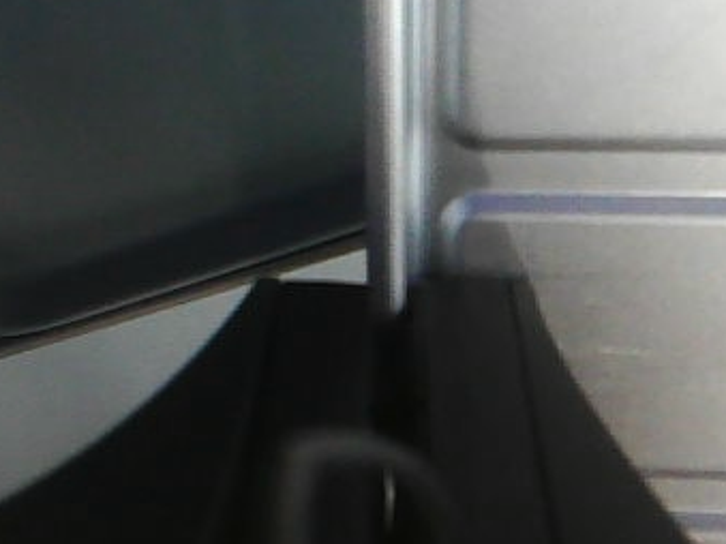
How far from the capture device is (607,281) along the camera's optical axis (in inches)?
4.68

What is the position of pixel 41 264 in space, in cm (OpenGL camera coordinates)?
(-7.6, 0.2, -25.3)

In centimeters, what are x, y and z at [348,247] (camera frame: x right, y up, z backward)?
(-0.3, 0.6, -24.1)

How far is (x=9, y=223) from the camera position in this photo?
0.817 ft

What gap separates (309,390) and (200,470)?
18 mm

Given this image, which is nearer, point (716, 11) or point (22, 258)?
point (716, 11)

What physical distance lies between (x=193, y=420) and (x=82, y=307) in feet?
0.570

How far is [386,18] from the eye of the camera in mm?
100

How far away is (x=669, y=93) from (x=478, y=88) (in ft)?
0.066

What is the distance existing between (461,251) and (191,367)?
0.034 m

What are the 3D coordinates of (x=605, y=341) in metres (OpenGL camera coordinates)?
(0.028, -0.008, -0.124)

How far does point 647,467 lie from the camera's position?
13.6 cm

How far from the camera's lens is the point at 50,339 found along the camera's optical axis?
0.873 ft

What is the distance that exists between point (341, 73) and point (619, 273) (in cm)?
12.5

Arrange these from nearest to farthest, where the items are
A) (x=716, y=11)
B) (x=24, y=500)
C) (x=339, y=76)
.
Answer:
(x=24, y=500), (x=716, y=11), (x=339, y=76)

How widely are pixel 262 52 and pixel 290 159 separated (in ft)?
0.084

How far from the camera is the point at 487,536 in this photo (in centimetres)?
7.6

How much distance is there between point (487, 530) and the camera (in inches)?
3.03

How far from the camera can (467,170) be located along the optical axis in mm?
112

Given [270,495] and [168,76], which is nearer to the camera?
[270,495]

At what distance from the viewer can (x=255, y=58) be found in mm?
231

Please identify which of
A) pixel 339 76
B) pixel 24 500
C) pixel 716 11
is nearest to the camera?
pixel 24 500

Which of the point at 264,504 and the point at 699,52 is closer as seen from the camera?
the point at 264,504
